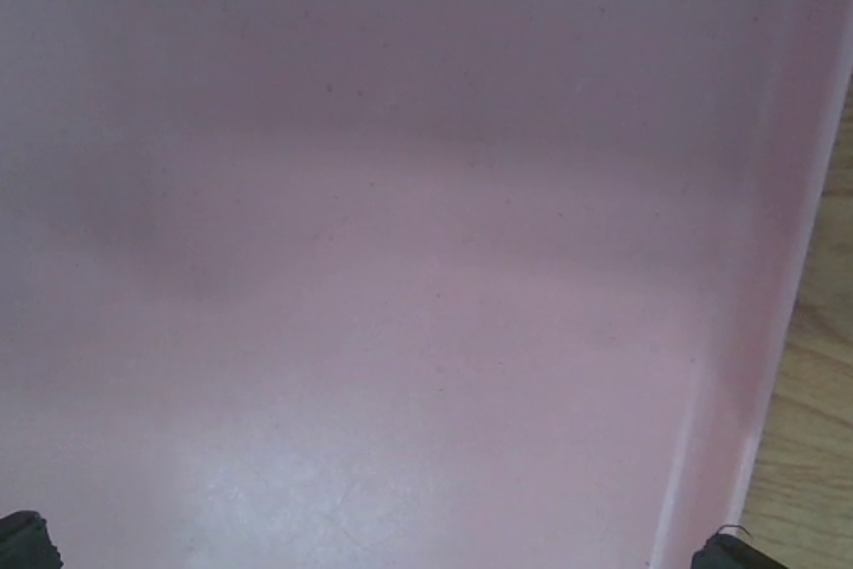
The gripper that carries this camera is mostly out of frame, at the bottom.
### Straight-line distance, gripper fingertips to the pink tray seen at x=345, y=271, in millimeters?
57

